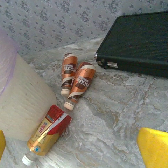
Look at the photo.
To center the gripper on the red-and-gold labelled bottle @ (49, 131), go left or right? Left, judging by the image.
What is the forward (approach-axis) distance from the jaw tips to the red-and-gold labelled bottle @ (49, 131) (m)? The red-and-gold labelled bottle @ (49, 131): 0.219 meters.
